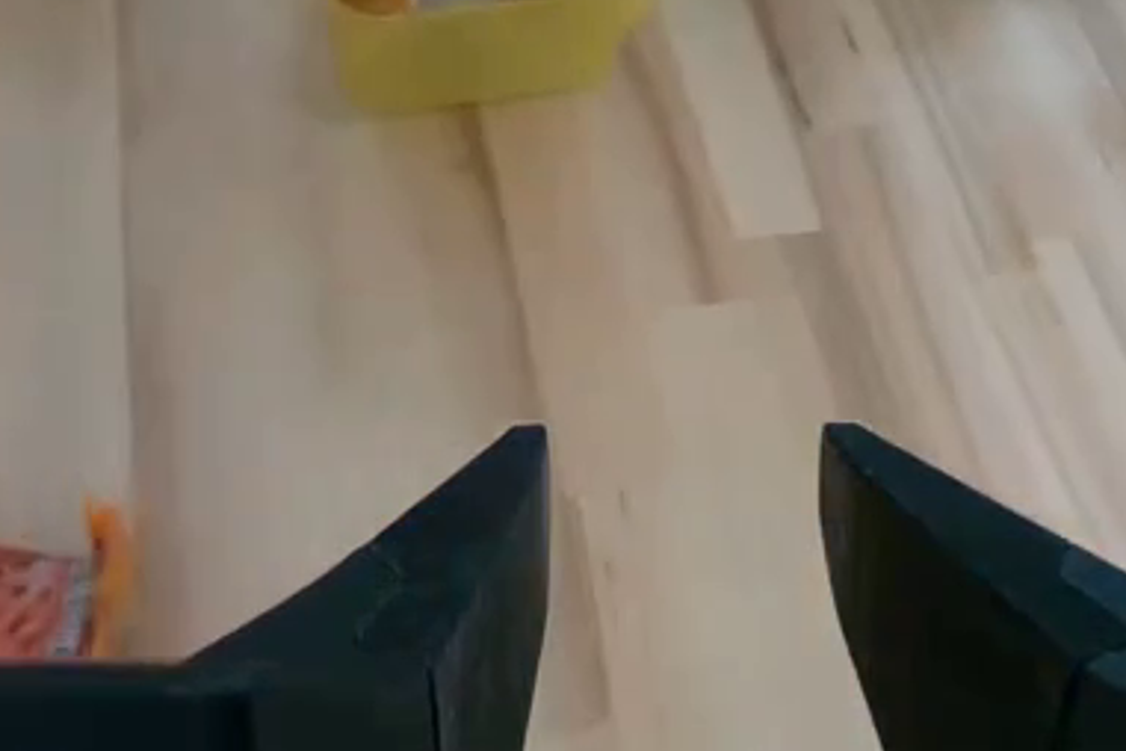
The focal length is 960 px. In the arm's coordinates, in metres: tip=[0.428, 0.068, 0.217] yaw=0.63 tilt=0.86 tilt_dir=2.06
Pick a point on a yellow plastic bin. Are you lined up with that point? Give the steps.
Yellow plastic bin: pixel (495, 10)
Spot straight below the gripper: (519, 677)
Error right in the picture ≈ -0.025 m
Error up in the picture ≈ 0.214 m
Picture right, in the arm's axes = (cos(yaw), sin(yaw)) = (cos(0.63), sin(0.63)) = (0.808, 0.589)
Picture up, in the arm's axes = (-sin(yaw), cos(yaw)) = (-0.589, 0.808)
Move = error right * picture right + error up * picture up = -0.025 * (0.808, 0.589) + 0.214 * (-0.589, 0.808) = (-0.146, 0.158) m
Goal = tip + move = (0.428, 0.068) + (-0.146, 0.158) = (0.282, 0.226) m
Distance to move = sqrt((-0.146)^2 + 0.158^2) = 0.215 m
Lined up (within 0.02 m)? 0.215 >= 0.02, so no
